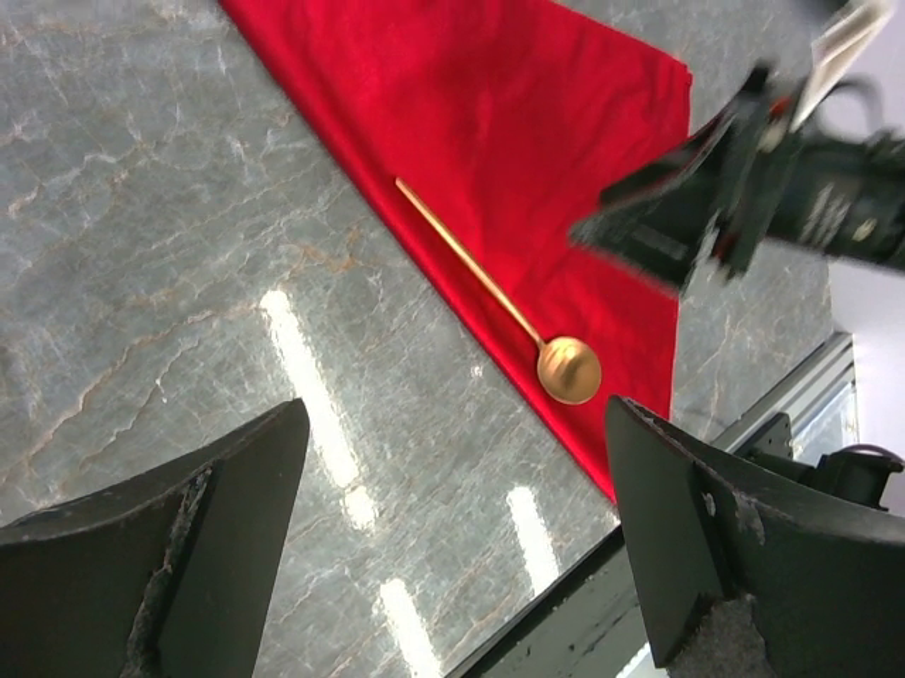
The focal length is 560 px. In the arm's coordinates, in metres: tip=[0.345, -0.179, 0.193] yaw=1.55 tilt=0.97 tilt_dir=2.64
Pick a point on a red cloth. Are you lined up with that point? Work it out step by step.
Red cloth: at (506, 106)
Where the gripper would land, going straight down: (268, 360)
Offset right in the image ≈ 0.161 m
Offset up in the image ≈ 0.164 m
Image right, in the arm's axes = (cos(yaw), sin(yaw)) = (cos(1.55), sin(1.55)) = (0.021, 1.000)
Image up, in the arm's axes = (-sin(yaw), cos(yaw)) = (-1.000, 0.021)
Move = offset right × image right + offset up × image up = 0.161 × (0.021, 1.000) + 0.164 × (-1.000, 0.021) = (-0.161, 0.164) m
Goal = tip + move = (0.345, -0.179) + (-0.161, 0.164) = (0.184, -0.015) m
Length of the move = √((-0.161)² + 0.164²) = 0.230 m
Lined up (within 0.02 m)? 0.230 ≥ 0.02, so no
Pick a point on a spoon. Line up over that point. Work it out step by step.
Spoon: at (570, 373)
Where the gripper would land, going straight down: (268, 360)
Offset right in the image ≈ 0.215 m
Offset up in the image ≈ -0.021 m
Image right, in the arm's axes = (cos(yaw), sin(yaw)) = (cos(1.55), sin(1.55)) = (0.021, 1.000)
Image up, in the arm's axes = (-sin(yaw), cos(yaw)) = (-1.000, 0.021)
Move = offset right × image right + offset up × image up = 0.215 × (0.021, 1.000) + (-0.021) × (-1.000, 0.021) = (0.026, 0.215) m
Goal = tip + move = (0.345, -0.179) + (0.026, 0.215) = (0.371, 0.036) m
Length of the move = √(0.026² + 0.215²) = 0.217 m
Lined up to begin with (within 0.02 m)? 0.217 ≥ 0.02, so no
